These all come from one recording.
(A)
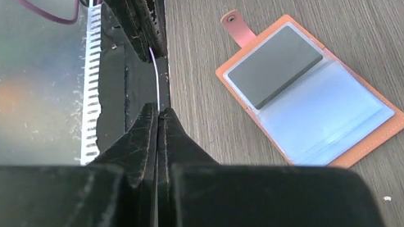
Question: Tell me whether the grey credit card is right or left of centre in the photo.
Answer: right

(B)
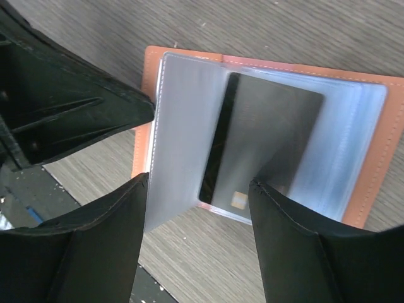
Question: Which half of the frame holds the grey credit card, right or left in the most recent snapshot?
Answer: right

